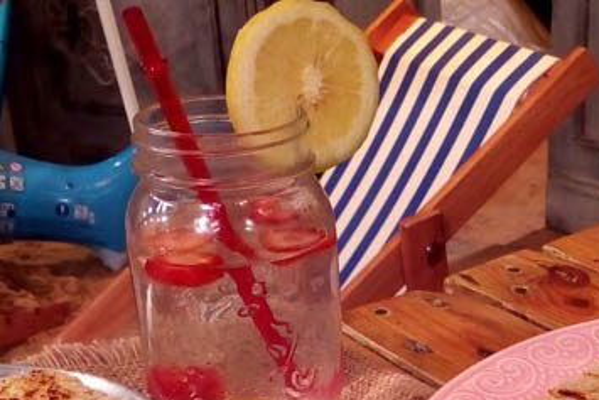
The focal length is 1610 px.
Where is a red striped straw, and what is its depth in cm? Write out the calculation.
Location: (211, 198)
Edges: (127, 9), (299, 390)
Span in pixels = sqrt((299 - 127)^2 + (390 - 9)^2) = 418 px
Real span: about 14.5 cm
Distance from the camera = focal length * real span / span in pixels = 1610 * 14.5 / 418 = 55.8 cm
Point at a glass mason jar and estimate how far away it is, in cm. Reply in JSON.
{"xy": [235, 279], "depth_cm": 57.1}
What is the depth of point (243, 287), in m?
0.573
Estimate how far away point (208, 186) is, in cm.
56.4
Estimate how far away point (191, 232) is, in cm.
57.6
